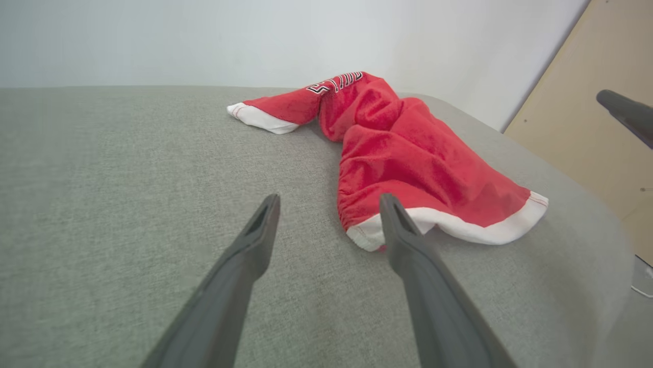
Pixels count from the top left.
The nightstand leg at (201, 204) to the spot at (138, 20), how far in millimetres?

Not in this picture

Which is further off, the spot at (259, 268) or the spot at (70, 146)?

The spot at (70, 146)

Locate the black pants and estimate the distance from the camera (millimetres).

No black pants in this image

